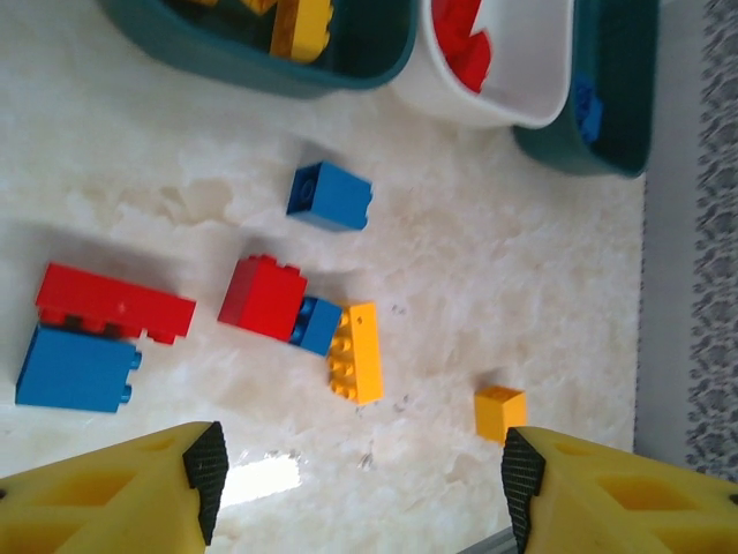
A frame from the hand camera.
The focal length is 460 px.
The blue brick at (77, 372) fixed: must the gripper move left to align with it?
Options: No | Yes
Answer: Yes
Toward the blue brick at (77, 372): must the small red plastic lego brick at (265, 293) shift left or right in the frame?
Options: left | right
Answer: left
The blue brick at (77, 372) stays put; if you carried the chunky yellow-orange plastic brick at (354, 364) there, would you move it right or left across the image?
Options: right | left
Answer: left
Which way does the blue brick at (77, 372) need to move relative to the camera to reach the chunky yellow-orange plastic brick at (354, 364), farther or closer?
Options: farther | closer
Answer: farther
